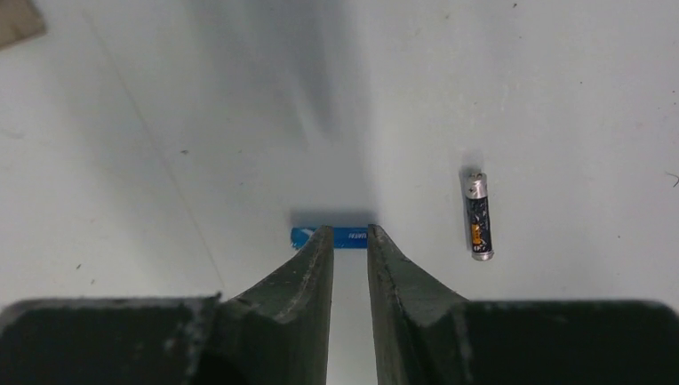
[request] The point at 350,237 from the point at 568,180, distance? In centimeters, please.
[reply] about 10.3 centimetres
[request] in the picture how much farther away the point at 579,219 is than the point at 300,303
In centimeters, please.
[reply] about 10.0 centimetres
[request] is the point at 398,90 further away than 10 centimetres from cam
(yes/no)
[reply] yes
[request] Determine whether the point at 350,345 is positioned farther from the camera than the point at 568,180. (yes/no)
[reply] yes
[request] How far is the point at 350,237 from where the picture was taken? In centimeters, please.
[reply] about 18.4 centimetres
